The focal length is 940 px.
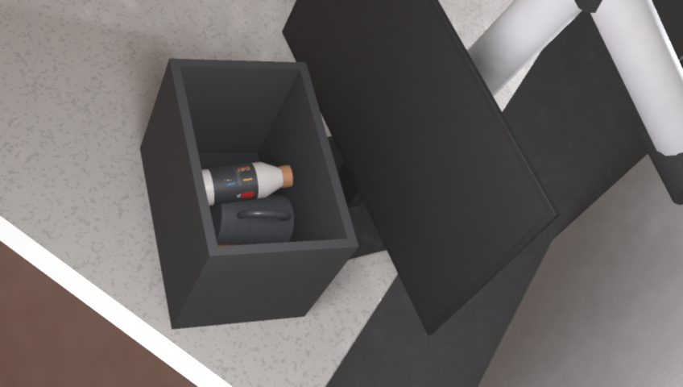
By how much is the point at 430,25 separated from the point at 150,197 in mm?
488

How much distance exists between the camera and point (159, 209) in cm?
134.0

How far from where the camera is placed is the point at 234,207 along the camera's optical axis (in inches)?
50.34

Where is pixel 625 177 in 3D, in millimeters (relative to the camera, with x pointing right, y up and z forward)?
(666, 37, 2204)

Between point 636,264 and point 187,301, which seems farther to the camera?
point 636,264

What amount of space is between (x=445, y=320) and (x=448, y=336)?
917mm

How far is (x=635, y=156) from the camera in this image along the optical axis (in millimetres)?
2779

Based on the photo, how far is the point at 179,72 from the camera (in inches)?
49.59

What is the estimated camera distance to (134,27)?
156.0cm

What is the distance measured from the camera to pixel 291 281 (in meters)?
1.261

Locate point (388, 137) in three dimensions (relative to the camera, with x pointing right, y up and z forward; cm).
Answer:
(6.7, 8.0, 134.6)

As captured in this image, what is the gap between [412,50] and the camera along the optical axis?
125.8cm

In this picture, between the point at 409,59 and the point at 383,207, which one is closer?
the point at 409,59

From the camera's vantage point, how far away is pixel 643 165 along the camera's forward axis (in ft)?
6.953

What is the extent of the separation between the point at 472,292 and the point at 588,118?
66.42 inches

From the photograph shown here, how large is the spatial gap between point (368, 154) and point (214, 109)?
236mm

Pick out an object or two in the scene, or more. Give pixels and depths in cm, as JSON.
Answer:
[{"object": "bottle", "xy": [245, 181], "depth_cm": 124.3}, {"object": "mug", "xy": [253, 221], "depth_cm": 129.0}, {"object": "monitor", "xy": [419, 147], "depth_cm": 128.6}]

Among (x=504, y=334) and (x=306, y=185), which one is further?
(x=504, y=334)
